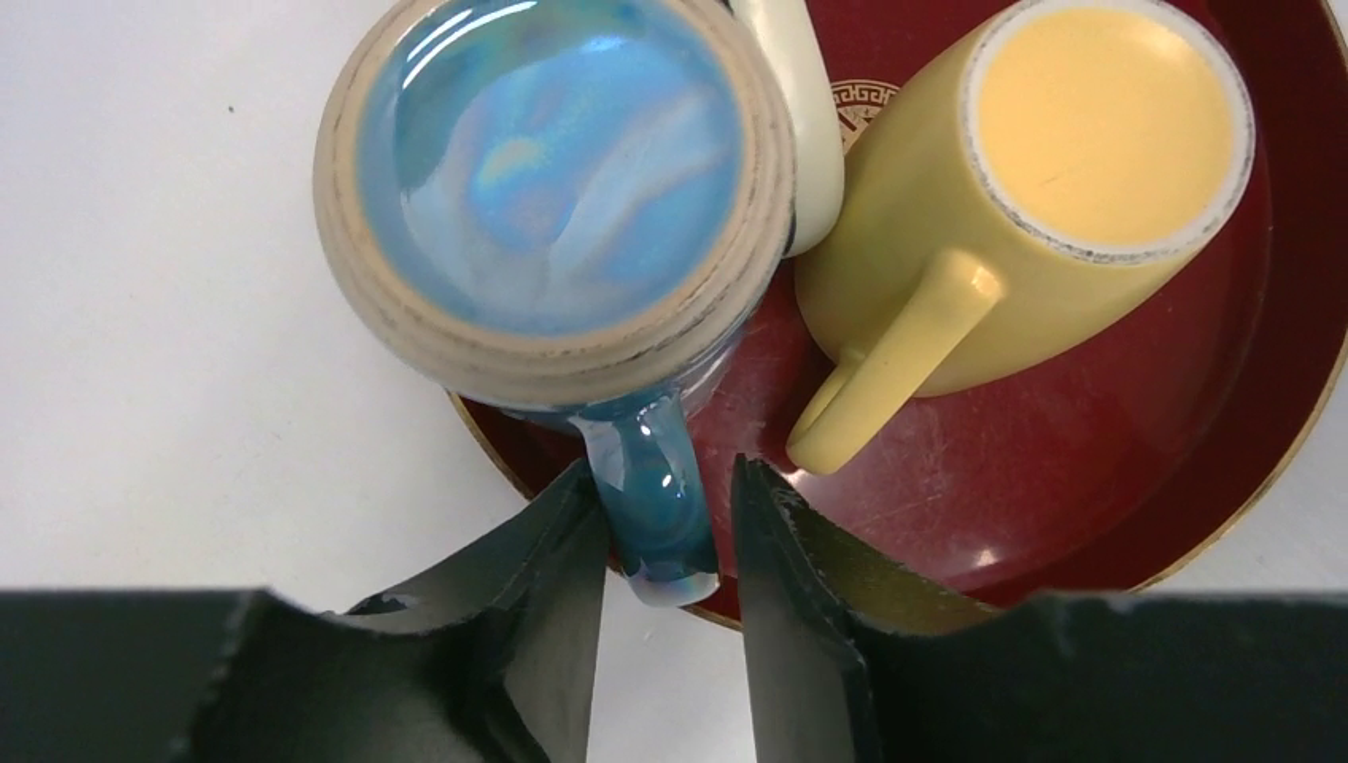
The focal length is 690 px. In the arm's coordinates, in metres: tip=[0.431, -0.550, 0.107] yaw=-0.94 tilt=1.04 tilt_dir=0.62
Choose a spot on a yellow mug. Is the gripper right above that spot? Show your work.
Yellow mug: at (1051, 162)
Where the gripper would land: (677, 472)
Error right in the image ~ 0.068 m
Error up in the image ~ 0.056 m
Image right, in the arm's axes = (cos(yaw), sin(yaw)) = (cos(-0.94), sin(-0.94)) = (0.590, -0.808)
Image up, in the arm's axes = (-sin(yaw), cos(yaw)) = (0.808, 0.590)
Move = error right * image right + error up * image up = 0.068 * (0.590, -0.808) + 0.056 * (0.808, 0.590) = (0.085, -0.022) m
Goal = tip + move = (0.431, -0.550) + (0.085, -0.022) = (0.516, -0.572) m
Distance to move = sqrt(0.085**2 + (-0.022)**2) = 0.088 m
Lined up (within 0.02 m)? 0.088 >= 0.02, so no
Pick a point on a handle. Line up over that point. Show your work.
Handle: at (878, 377)
Where the gripper would land: (677, 472)
Error right in the image ~ 0.045 m
Error up in the image ~ 0.021 m
Image right, in the arm's axes = (cos(yaw), sin(yaw)) = (cos(-0.94), sin(-0.94)) = (0.590, -0.808)
Image up, in the arm's axes = (-sin(yaw), cos(yaw)) = (0.808, 0.590)
Move = error right * image right + error up * image up = 0.045 * (0.590, -0.808) + 0.021 * (0.808, 0.590) = (0.044, -0.024) m
Goal = tip + move = (0.431, -0.550) + (0.044, -0.024) = (0.475, -0.574) m
Distance to move = sqrt(0.044**2 + (-0.024)**2) = 0.050 m
Lined up already (within 0.02 m)? 0.050 >= 0.02, so no
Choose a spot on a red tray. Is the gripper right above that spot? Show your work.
Red tray: at (1059, 477)
Where the gripper would land: (677, 472)
Error right in the image ~ 0.123 m
Error up in the image ~ 0.002 m
Image right, in the arm's axes = (cos(yaw), sin(yaw)) = (cos(-0.94), sin(-0.94)) = (0.590, -0.808)
Image up, in the arm's axes = (-sin(yaw), cos(yaw)) = (0.808, 0.590)
Move = error right * image right + error up * image up = 0.123 * (0.590, -0.808) + 0.002 * (0.808, 0.590) = (0.074, -0.098) m
Goal = tip + move = (0.431, -0.550) + (0.074, -0.098) = (0.505, -0.648) m
Distance to move = sqrt(0.074**2 + (-0.098)**2) = 0.123 m
Lined up (within 0.02 m)? 0.123 >= 0.02, so no
